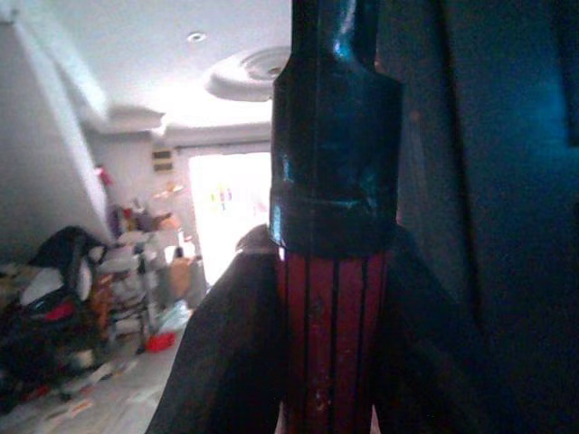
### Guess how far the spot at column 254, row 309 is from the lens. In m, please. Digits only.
0.063

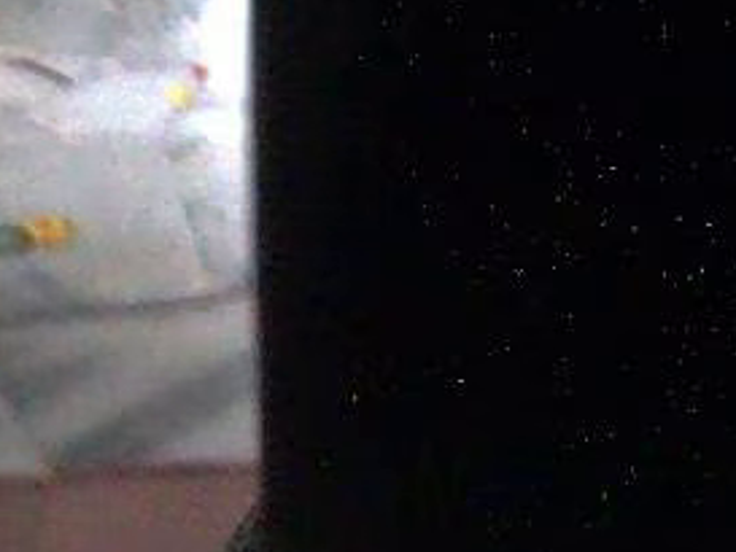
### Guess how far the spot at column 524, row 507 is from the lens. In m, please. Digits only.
0.062

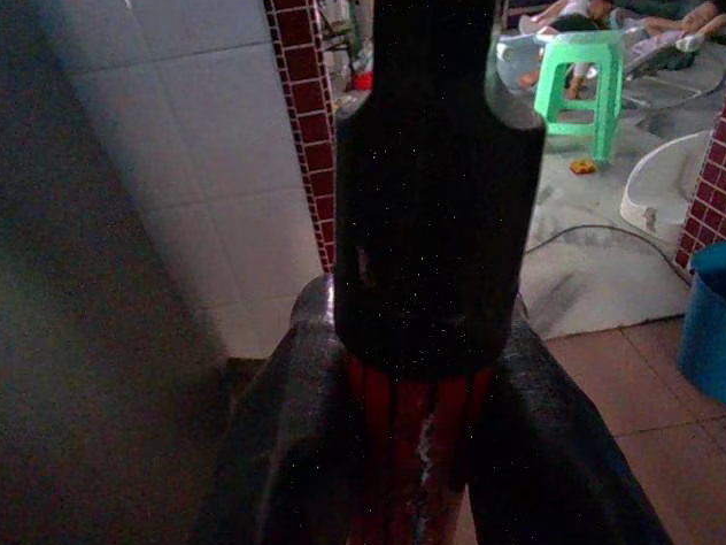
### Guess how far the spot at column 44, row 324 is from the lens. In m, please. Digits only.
0.507

